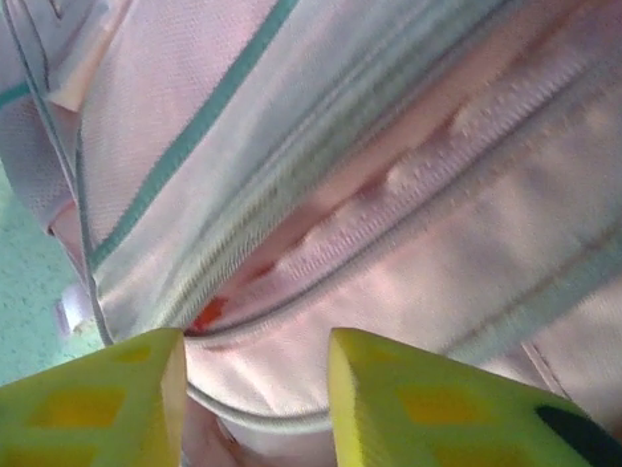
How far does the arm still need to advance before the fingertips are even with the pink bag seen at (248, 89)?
About 7.7 centimetres, forward only.
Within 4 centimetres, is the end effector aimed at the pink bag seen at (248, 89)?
Yes
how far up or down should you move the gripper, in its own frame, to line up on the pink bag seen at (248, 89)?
It's 2.4 centimetres up.
